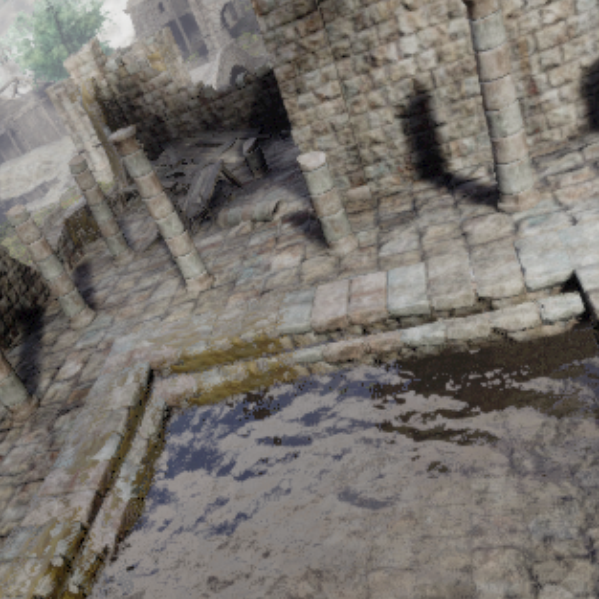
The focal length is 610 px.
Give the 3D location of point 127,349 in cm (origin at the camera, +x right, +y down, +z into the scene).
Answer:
(-369, 107, 1259)

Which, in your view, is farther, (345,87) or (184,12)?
(184,12)

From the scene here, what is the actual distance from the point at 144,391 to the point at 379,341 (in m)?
4.46

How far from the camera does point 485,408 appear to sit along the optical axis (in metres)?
8.76

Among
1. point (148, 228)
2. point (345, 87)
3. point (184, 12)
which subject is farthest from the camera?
point (184, 12)

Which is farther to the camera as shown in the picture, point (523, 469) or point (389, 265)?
point (389, 265)

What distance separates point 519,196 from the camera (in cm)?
1252

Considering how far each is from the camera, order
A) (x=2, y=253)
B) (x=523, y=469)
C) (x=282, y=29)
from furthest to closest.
(x=2, y=253) > (x=282, y=29) > (x=523, y=469)

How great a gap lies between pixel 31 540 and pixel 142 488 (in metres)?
1.89

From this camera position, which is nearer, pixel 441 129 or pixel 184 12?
pixel 441 129

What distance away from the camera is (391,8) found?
13.9 meters

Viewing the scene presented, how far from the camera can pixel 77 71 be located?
24.4 meters

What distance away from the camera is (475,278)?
10525 mm

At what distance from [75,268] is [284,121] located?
1041cm

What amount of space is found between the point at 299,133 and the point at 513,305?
7.05 meters

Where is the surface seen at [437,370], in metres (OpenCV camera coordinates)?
(2.04, 1.13, 9.78)

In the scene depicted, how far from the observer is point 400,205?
48.6 ft

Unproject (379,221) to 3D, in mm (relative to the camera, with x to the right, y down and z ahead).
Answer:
(1690, -1692, 14474)

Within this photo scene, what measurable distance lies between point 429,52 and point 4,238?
32061 mm

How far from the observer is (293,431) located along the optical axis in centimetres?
958

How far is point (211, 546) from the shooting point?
8.13 metres

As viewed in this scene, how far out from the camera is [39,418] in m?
12.1

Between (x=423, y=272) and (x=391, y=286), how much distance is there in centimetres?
59
